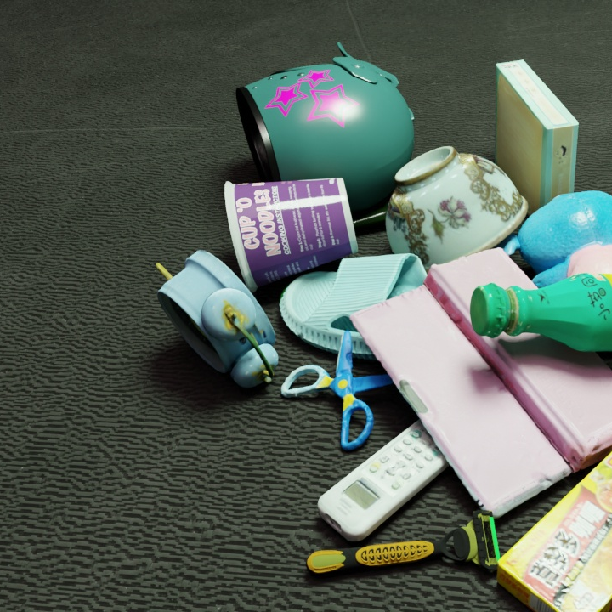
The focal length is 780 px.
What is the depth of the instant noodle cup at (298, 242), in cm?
84.9
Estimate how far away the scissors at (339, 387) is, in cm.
71.3
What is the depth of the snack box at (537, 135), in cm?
94.5
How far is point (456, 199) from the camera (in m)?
0.800
